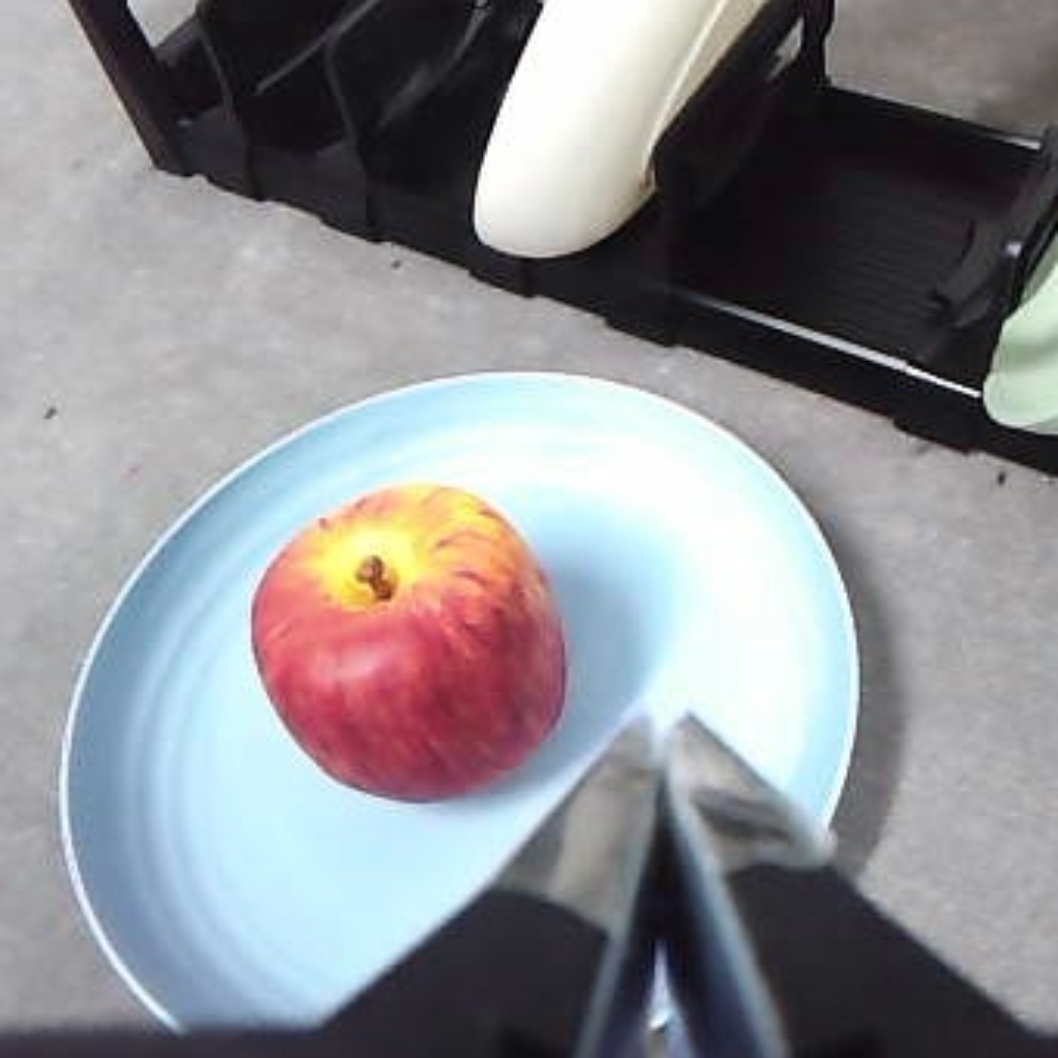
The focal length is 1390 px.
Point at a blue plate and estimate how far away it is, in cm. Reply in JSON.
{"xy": [249, 888], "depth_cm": 34.3}
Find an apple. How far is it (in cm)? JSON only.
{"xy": [407, 631], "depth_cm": 30.2}
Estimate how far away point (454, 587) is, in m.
0.31
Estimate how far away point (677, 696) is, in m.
0.36
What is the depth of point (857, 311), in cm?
43.4
